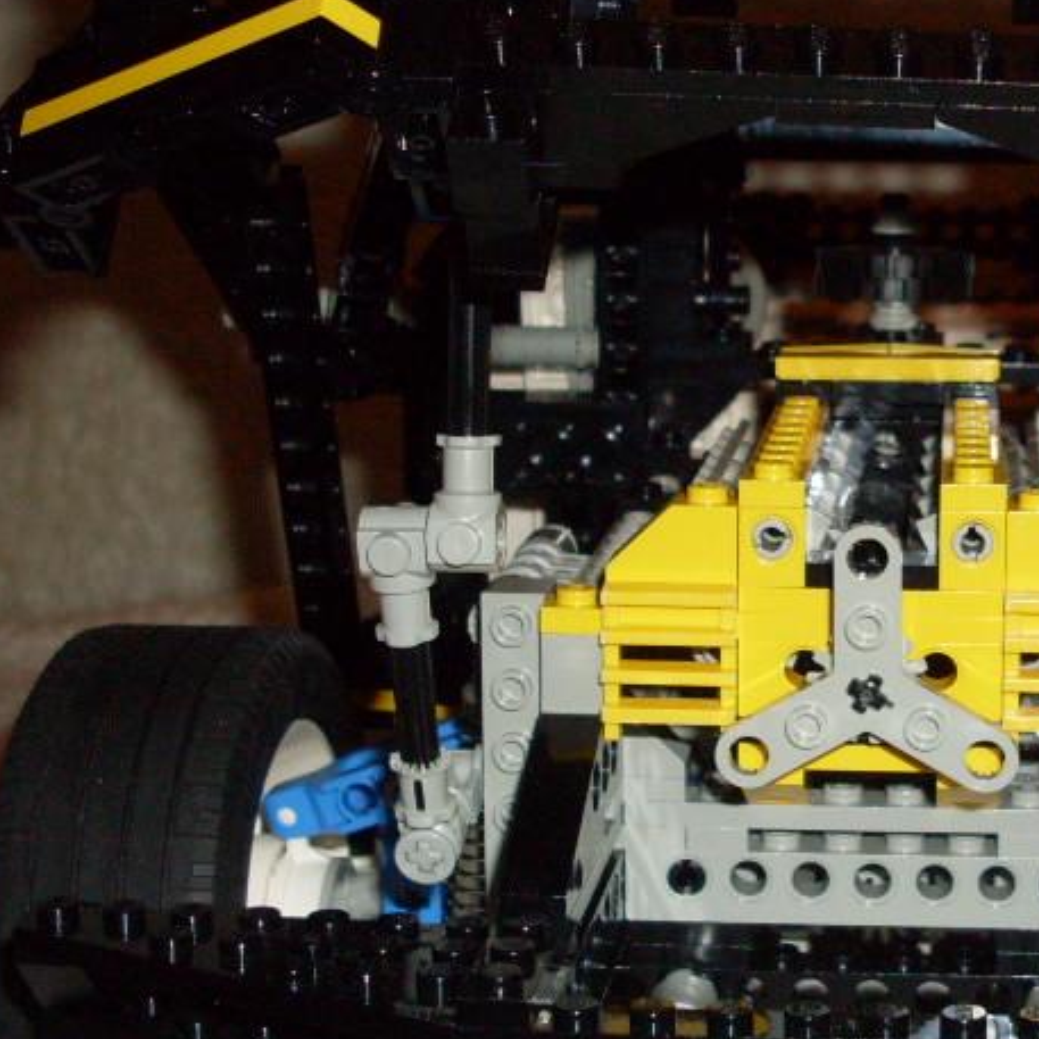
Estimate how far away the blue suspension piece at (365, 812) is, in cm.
36.3
